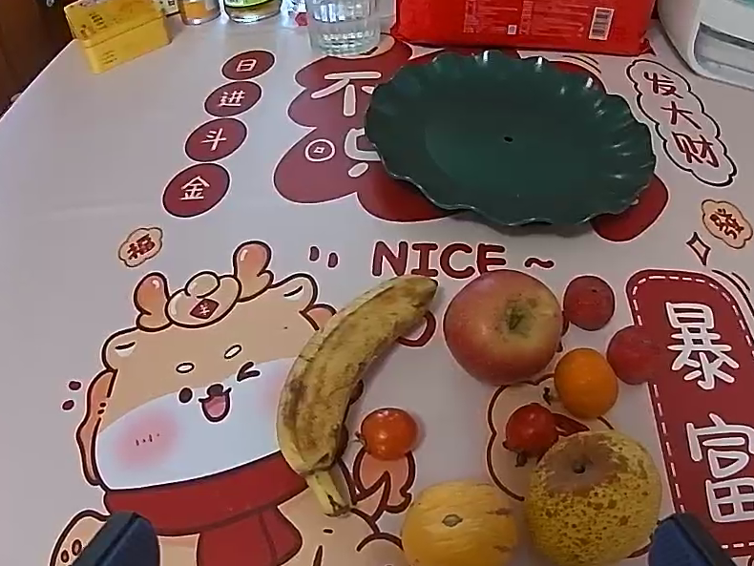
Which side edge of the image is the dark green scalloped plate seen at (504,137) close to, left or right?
right
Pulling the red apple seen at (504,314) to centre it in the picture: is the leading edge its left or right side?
left
